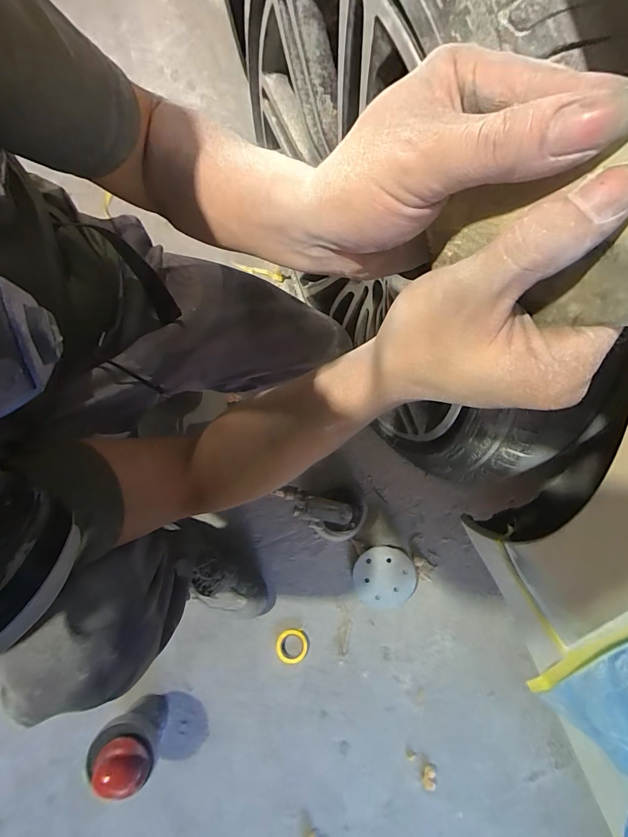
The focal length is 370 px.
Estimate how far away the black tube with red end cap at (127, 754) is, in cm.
61.0
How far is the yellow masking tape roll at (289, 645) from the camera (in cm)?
69.8
